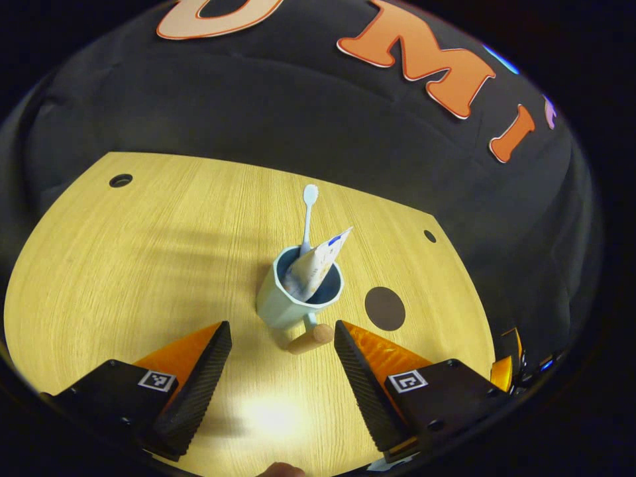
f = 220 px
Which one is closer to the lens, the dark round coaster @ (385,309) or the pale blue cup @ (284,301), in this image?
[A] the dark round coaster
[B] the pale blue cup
B

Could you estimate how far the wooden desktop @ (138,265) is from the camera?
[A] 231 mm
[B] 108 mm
A

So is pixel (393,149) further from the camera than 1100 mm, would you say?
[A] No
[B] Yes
A

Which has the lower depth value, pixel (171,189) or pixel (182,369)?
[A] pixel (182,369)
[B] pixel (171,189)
A

